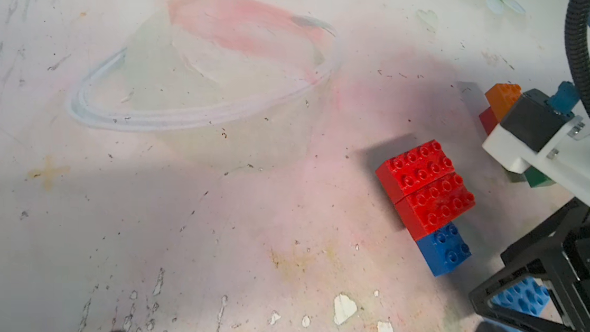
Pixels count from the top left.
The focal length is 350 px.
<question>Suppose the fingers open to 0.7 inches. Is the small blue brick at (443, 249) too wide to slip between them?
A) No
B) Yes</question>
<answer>B) Yes</answer>
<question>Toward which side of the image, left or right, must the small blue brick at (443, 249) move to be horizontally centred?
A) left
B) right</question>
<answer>A) left</answer>
